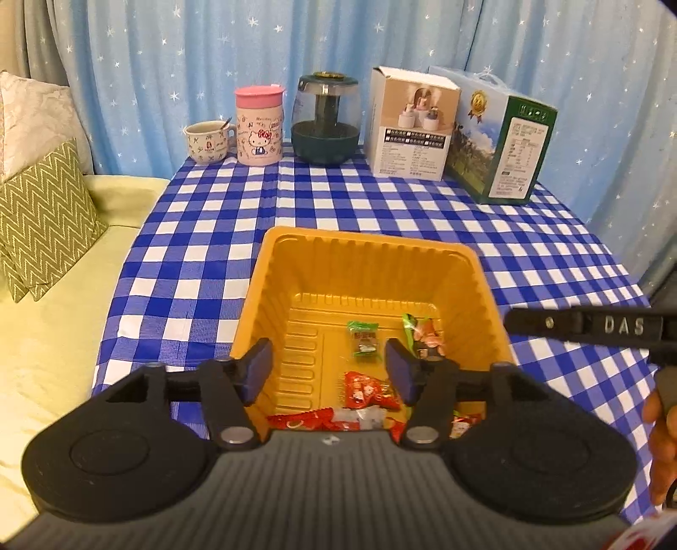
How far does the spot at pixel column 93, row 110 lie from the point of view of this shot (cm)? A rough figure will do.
I'd estimate 79 cm.
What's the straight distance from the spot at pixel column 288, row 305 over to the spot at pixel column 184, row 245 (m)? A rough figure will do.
Roughly 0.17 m.
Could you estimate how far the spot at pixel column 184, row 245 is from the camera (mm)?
The camera is 371 mm from the spot at pixel column 184, row 245.
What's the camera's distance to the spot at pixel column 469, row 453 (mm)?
Roughly 50 mm from the viewpoint.
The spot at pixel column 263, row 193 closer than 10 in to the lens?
Nope.
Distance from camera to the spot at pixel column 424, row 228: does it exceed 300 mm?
Yep.
